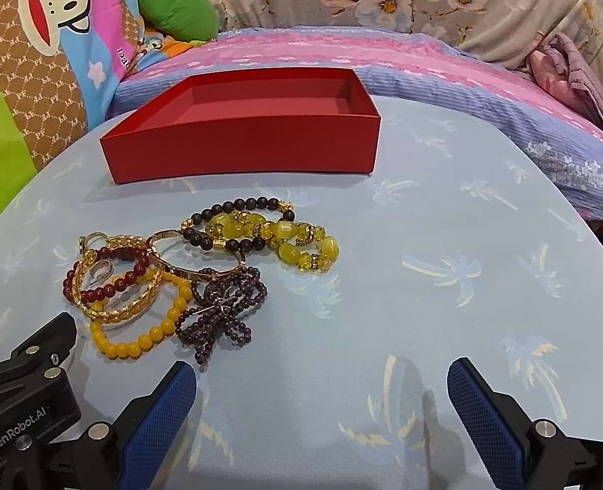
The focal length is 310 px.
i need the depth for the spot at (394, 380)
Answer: 0.125 meters.
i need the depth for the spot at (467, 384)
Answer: 0.088 meters.
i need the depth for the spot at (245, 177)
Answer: 0.249 meters.
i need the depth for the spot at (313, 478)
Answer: 0.095 meters.
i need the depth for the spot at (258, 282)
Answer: 0.164 meters.
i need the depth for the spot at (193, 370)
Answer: 0.108 meters.
